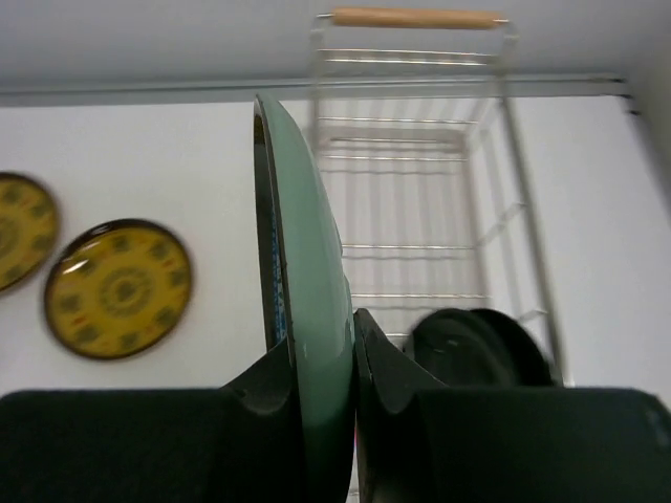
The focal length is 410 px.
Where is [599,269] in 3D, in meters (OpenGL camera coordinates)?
(0.287, -0.015, -0.459)

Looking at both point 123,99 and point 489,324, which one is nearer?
point 489,324

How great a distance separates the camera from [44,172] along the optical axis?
47.8 centimetres

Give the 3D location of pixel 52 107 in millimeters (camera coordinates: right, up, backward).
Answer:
(-367, 189, -516)

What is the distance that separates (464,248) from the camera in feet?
1.490

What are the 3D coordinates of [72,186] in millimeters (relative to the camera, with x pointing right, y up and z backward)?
(-313, 82, -472)

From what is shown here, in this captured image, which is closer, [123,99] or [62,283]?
[62,283]

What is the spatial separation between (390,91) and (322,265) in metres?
0.499

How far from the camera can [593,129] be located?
1.764 feet

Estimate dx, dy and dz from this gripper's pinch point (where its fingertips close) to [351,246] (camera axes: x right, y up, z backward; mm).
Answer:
(12, 32, -297)

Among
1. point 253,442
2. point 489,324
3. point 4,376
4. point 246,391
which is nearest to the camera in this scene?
point 253,442

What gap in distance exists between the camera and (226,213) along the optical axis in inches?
18.41

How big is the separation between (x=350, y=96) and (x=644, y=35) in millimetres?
402

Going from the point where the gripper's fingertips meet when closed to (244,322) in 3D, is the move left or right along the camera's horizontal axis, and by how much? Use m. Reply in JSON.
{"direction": "left", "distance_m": 0.097}

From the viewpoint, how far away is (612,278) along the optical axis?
1.495 ft

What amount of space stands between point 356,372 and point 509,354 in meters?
0.210

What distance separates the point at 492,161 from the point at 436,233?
0.128m

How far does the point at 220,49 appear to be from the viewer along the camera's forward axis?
0.513 m

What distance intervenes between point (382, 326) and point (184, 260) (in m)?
0.219

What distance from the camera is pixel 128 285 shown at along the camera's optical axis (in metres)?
0.427

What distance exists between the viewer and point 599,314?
17.24 inches

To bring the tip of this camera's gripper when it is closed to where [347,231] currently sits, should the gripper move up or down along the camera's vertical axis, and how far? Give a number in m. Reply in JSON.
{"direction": "up", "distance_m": 0.050}

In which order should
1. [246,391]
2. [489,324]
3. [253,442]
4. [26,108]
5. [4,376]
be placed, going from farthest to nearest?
[26,108] → [4,376] → [489,324] → [246,391] → [253,442]

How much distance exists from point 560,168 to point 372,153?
23.6 centimetres

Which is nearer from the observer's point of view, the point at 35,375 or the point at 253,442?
the point at 253,442

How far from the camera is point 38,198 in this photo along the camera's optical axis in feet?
1.505

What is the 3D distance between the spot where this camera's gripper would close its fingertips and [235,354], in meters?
0.287
